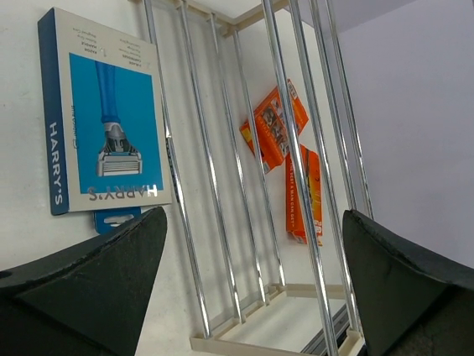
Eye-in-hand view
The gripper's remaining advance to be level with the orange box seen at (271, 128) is 13.9 inches.
